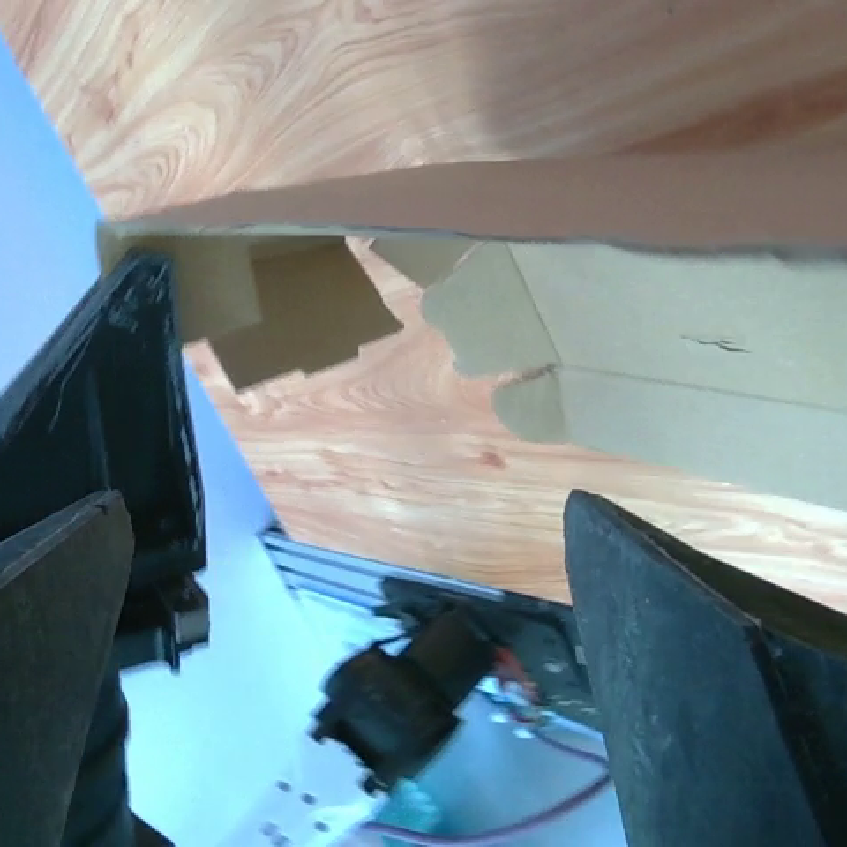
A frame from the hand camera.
Question: Do I correct left or right to get aligned with the cardboard near (798,325)?
Answer: Right

Question: What is the projected distance from the fingertips to the cardboard near (798,325) along the approach direction?
Answer: Roughly 130 mm

